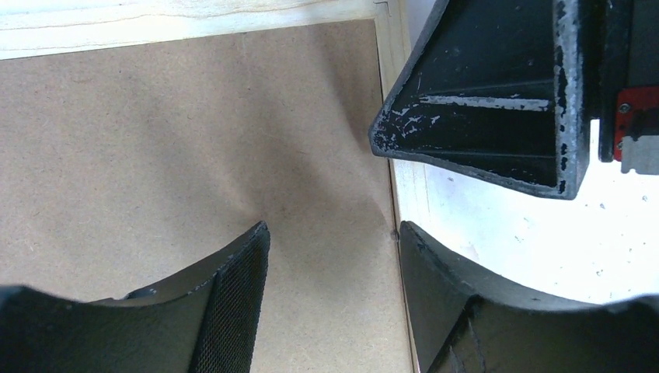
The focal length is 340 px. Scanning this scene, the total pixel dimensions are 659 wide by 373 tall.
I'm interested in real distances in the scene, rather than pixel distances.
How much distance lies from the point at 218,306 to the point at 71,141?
0.104m

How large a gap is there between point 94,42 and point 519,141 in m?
0.157

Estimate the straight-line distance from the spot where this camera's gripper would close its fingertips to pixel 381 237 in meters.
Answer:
0.029

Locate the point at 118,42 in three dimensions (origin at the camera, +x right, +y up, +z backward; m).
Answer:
(-0.085, 0.057, -0.131)

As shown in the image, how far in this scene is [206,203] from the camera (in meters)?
0.148

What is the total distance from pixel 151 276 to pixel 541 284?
0.683ft

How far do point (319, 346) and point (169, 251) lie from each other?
0.283 feet

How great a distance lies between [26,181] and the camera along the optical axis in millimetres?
132

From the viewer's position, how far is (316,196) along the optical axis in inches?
6.15

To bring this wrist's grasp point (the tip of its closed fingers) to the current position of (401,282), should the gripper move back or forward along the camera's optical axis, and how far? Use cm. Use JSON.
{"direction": "forward", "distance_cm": 2.3}

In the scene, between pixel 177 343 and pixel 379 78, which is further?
pixel 379 78

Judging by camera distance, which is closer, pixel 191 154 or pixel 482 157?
pixel 482 157

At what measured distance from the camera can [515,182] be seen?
0.091 metres

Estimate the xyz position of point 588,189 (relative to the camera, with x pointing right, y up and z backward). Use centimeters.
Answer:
(14.6, -0.2, -19.1)

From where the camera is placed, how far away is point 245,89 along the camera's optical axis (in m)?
0.142

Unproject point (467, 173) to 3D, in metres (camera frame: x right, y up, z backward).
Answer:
(0.042, 0.004, -0.106)

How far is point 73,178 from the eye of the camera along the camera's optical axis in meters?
0.135

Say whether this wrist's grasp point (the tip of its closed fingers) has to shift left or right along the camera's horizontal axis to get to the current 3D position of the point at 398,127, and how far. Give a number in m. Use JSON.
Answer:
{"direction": "right", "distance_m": 0.024}

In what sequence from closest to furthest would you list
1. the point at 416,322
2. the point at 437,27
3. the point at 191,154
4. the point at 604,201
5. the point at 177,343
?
the point at 177,343
the point at 437,27
the point at 416,322
the point at 191,154
the point at 604,201

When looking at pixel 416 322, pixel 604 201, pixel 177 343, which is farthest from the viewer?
pixel 604 201

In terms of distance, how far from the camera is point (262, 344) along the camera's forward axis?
16.4cm

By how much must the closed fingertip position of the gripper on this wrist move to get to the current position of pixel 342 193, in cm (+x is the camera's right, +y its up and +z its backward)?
(0.3, 1.6, -0.9)

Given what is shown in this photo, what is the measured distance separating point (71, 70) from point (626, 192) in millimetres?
286

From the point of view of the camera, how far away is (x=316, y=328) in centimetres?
16.8

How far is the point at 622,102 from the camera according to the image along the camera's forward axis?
0.266 ft

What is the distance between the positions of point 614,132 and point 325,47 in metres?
0.107

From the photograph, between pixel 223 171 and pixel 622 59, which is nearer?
pixel 622 59
